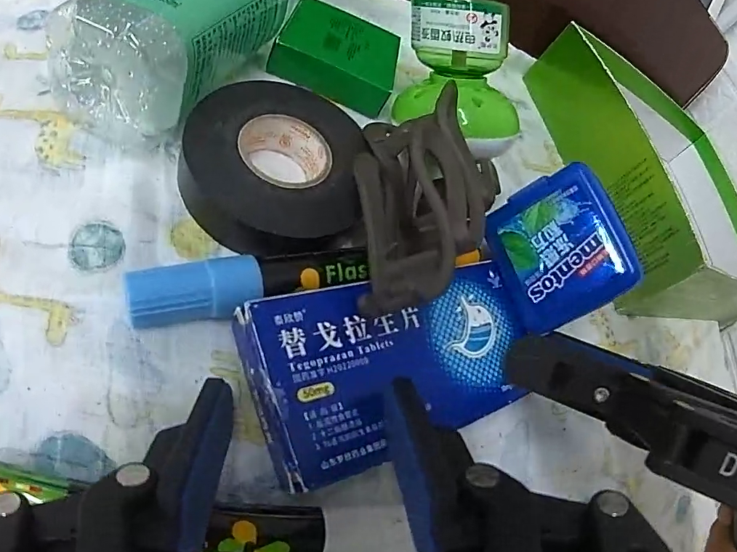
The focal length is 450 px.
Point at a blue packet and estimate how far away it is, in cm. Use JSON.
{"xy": [560, 245], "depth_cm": 14.6}
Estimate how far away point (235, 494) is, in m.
0.115
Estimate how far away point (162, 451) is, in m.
0.088
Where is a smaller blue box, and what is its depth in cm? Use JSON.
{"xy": [322, 366], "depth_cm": 12.1}
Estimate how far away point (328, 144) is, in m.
0.165
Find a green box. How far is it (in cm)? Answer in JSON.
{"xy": [326, 51], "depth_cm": 18.8}
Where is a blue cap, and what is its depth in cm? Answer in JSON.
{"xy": [209, 287], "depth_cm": 12.5}
